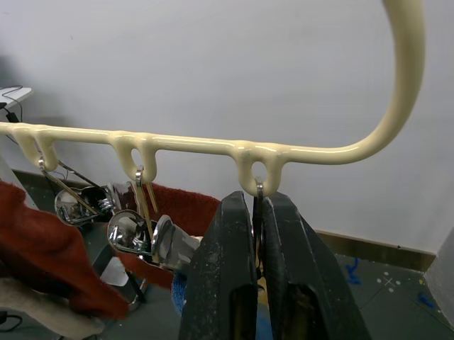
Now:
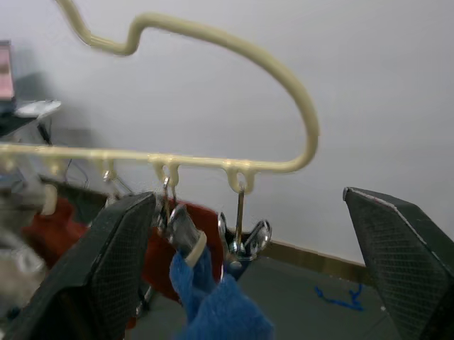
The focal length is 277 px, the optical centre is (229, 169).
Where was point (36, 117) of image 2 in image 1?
[4, 106]
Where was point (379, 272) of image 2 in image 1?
on the gripper
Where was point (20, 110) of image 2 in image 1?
out of view
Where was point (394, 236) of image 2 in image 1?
on the gripper
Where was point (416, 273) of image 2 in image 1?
on the gripper
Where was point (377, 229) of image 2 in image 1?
on the gripper
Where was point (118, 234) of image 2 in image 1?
on the gripper
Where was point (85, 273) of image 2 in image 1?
on the gripper
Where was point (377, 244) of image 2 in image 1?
on the gripper
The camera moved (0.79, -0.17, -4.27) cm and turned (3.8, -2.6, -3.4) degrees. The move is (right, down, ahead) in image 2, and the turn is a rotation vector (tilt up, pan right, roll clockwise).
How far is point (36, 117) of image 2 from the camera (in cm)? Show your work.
Same point in image 1: (4, 106)
Lens distortion: too large to triangulate
Depth by eye ≈ 90.6 cm
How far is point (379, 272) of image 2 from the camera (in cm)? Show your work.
Same point in image 1: it moves with the camera, so can't triangulate
Depth by eye ≈ 8.2 cm
